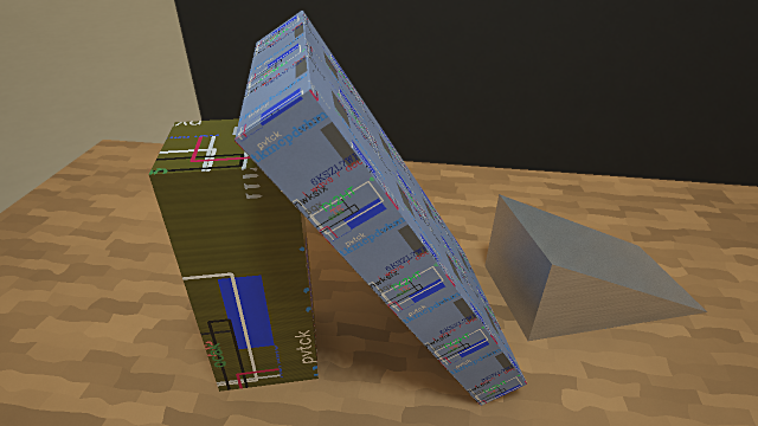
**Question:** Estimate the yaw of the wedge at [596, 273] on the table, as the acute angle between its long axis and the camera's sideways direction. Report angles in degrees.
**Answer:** 11

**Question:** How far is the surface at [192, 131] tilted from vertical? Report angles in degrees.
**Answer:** 90

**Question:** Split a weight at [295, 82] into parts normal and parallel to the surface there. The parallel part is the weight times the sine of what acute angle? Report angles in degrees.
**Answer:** 32

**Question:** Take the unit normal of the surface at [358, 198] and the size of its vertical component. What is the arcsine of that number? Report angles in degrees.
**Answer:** 0

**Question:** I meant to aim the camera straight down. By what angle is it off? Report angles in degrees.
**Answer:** 55

